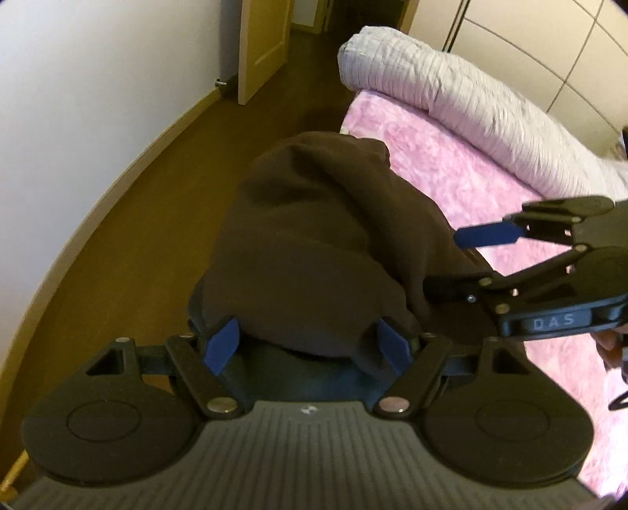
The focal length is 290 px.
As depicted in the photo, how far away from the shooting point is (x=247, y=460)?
1.80 inches

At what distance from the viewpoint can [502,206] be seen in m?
0.476

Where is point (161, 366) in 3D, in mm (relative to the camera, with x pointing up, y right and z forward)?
(-37, -54, 90)

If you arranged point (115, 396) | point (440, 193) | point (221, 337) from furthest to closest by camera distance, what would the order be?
point (440, 193) > point (221, 337) > point (115, 396)

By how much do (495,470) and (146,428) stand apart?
72 mm

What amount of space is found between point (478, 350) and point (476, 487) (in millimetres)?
62

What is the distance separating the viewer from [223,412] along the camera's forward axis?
61 millimetres

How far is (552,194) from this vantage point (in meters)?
0.526

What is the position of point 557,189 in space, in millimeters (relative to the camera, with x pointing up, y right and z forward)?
(175, 588, 512)

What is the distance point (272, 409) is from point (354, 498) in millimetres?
30

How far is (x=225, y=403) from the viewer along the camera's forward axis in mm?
64

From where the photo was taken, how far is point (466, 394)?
0.062 metres

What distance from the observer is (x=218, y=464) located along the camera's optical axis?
0.143ft

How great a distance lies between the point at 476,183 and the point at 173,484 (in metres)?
0.596

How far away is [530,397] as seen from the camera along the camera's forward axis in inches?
2.14

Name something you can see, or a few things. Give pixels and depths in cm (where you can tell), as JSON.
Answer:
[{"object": "dark brown garment", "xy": [314, 235]}, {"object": "open door", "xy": [262, 44]}, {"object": "pink rose-patterned blanket", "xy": [471, 175], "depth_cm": 49.7}, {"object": "rolled pale lilac quilt", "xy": [451, 85]}]

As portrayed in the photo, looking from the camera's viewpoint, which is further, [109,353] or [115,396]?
[109,353]

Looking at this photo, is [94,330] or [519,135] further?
[94,330]
